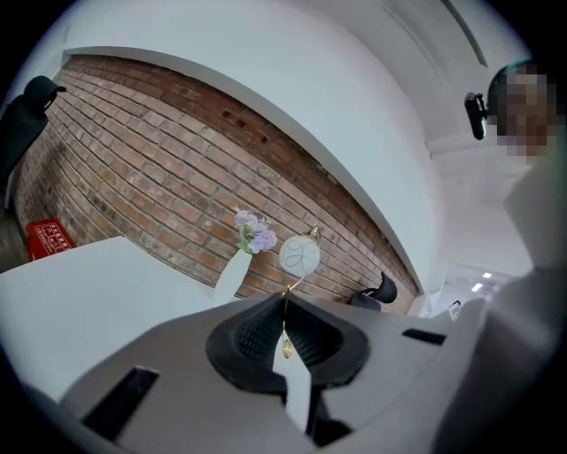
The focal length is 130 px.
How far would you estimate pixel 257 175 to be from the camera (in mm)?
511

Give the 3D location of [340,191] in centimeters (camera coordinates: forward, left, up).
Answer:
(67.1, -30.4, 19.1)

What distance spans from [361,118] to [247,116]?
21.78 inches

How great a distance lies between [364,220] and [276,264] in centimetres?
60.7

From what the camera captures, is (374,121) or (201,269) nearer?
(201,269)

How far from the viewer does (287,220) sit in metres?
0.578

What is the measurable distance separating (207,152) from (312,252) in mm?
520

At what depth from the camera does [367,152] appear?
539 mm

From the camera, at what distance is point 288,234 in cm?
58.6

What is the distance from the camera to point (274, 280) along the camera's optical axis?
0.583 metres

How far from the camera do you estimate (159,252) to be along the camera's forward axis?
39.7cm

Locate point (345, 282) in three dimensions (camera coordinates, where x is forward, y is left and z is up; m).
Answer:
(0.768, -0.394, -0.353)

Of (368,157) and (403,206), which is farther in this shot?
(403,206)

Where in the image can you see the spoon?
(287, 349)

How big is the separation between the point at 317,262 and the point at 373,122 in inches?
32.00

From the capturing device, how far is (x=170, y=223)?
40.8 centimetres

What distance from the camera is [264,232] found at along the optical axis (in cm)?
40.2

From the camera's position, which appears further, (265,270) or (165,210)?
(265,270)
